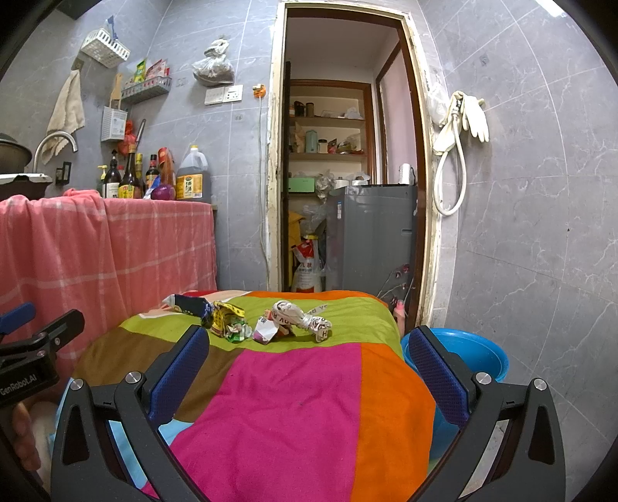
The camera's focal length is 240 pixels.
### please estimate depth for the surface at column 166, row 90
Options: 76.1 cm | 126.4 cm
76.1 cm

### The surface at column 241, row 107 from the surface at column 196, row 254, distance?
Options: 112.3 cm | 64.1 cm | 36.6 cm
64.1 cm

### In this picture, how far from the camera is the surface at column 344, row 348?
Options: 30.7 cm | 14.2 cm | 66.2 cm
30.7 cm

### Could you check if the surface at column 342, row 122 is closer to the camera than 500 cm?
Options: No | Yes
Yes

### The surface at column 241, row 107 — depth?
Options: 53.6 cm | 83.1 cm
83.1 cm

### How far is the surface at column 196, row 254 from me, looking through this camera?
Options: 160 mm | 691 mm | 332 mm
691 mm

